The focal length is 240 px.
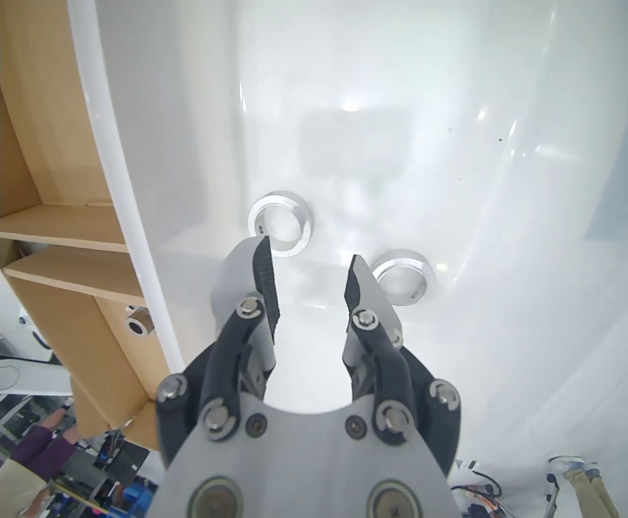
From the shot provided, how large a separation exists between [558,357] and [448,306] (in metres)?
0.13

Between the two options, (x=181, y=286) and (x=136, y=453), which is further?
(x=136, y=453)

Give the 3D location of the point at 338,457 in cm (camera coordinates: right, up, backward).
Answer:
(0.7, -4.5, -5.2)

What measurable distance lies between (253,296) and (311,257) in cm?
10.9

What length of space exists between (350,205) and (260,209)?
66 millimetres

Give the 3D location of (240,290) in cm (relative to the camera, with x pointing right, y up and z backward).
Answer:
(-2.6, -1.1, -9.2)

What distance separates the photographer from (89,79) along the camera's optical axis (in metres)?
0.07

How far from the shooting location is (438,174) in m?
0.15

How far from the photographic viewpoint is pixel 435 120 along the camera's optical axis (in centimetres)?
13.6

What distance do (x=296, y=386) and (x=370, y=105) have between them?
0.29 meters

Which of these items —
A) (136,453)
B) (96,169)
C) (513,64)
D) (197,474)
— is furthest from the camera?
(136,453)

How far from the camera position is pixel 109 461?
2448mm

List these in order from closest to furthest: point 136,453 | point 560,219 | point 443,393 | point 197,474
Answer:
point 197,474
point 443,393
point 560,219
point 136,453

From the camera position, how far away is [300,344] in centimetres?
24.9

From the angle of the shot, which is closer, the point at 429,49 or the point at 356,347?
the point at 356,347

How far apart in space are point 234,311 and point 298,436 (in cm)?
4.7

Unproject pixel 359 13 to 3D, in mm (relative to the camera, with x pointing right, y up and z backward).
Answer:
(29, 137, -120)

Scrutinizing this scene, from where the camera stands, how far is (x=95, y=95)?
0.08 metres

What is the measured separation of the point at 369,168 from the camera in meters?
0.16

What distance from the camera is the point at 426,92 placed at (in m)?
0.13

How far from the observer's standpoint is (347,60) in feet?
0.43

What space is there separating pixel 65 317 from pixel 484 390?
48.5 centimetres

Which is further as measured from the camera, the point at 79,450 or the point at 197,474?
the point at 79,450
